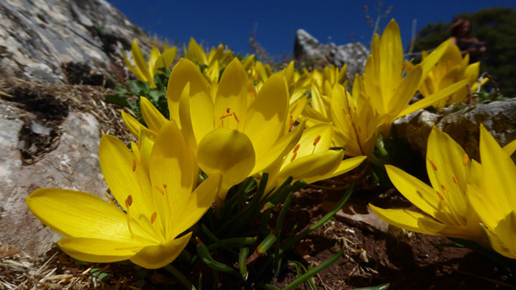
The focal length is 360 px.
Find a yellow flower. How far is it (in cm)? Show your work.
Position in the image: (138, 205)
Edges: (54, 230), (218, 176)
Apparent span = √((218 - 54)² + (230 - 176)²) = 173 px
Real span ≈ 6.5 cm
Depth = focal length · real span / apparent span = 360 · 6.5 / 173 = 13.5 cm
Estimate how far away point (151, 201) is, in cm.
14.4
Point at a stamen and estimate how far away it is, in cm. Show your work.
Position in the image: (129, 212)
Edges: (128, 195), (131, 235)
Apparent span = √((131 - 128)² + (235 - 195)²) = 40 px
Real span ≈ 1.5 cm
Depth = focal length · real span / apparent span = 360 · 1.5 / 40 = 13.5 cm
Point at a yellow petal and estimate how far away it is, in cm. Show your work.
Position in the image: (81, 216)
Edges: (25, 198), (154, 239)
Apparent span = √((154 - 25)² + (239 - 198)²) = 135 px
Real span ≈ 5.0 cm
Depth = focal length · real span / apparent span = 360 · 5.0 / 135 = 13.3 cm
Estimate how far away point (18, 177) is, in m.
0.193
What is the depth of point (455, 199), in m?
0.159
